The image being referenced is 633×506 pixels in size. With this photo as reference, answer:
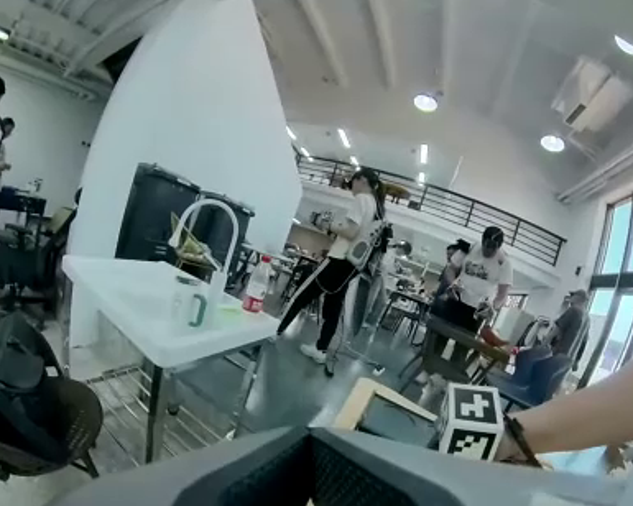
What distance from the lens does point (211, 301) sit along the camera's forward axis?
2.540 feet

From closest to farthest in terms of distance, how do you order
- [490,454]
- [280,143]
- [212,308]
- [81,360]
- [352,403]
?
[490,454]
[352,403]
[212,308]
[81,360]
[280,143]

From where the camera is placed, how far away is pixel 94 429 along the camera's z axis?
1.398ft

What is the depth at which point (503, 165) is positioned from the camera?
212.99 inches

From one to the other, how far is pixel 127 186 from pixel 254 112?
2.087 m

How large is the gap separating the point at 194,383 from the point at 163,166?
182.3 cm

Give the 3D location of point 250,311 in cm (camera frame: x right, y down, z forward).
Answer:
(-21.5, 18.7, 77.5)

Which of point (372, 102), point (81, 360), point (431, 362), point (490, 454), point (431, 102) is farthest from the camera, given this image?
point (372, 102)

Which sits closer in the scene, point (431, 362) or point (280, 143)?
point (431, 362)

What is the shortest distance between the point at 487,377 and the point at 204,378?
192.0 centimetres

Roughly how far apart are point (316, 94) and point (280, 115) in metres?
4.408

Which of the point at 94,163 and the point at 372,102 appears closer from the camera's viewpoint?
the point at 94,163

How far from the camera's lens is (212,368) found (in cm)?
116.4

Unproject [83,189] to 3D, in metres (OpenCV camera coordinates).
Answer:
(-1.447, -0.475, 1.225)

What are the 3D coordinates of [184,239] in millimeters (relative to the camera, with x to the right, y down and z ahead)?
(-971, -131, 1730)

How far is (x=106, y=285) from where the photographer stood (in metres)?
0.609

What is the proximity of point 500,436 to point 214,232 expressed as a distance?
8.504ft

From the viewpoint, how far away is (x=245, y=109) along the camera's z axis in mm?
2850

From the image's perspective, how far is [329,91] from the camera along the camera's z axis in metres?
6.976

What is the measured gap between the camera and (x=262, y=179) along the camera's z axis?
372.2 cm

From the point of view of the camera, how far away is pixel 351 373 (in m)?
1.798

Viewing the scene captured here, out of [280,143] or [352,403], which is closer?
[352,403]

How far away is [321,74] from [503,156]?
5250 millimetres
